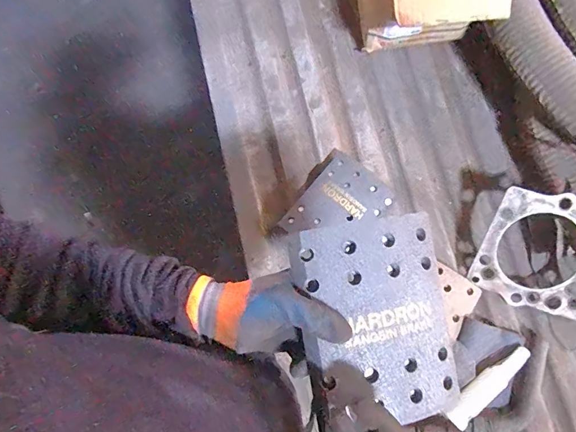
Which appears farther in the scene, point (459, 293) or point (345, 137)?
point (345, 137)

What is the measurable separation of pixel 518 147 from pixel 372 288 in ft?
2.131

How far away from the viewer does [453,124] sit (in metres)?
0.848

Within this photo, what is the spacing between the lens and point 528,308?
2.543 ft

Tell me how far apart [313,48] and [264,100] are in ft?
0.567

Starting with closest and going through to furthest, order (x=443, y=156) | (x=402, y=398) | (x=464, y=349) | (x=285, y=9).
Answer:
(x=402, y=398)
(x=464, y=349)
(x=443, y=156)
(x=285, y=9)

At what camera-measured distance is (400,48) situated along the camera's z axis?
88.4 cm

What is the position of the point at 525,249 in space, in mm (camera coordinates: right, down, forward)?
(472, 67, 779)

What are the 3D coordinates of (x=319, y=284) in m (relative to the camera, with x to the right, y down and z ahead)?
(0.030, 0.066, 0.382)

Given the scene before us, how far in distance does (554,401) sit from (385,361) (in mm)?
605

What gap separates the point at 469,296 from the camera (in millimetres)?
760

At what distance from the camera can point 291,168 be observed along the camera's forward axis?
0.865 metres

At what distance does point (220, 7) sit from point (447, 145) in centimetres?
61.7

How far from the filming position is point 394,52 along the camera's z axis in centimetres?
91.3

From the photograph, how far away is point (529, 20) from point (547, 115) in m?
0.167

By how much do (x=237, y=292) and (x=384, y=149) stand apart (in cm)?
58.8

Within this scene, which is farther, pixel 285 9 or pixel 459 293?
pixel 285 9

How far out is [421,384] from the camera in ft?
1.256

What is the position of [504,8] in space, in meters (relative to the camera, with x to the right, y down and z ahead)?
(0.360, -0.343, 0.676)

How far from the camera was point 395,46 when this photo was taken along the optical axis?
2.873 ft

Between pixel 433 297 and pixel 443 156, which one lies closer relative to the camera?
pixel 433 297

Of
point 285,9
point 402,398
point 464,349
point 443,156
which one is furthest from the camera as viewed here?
point 285,9

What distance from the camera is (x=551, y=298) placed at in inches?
29.03
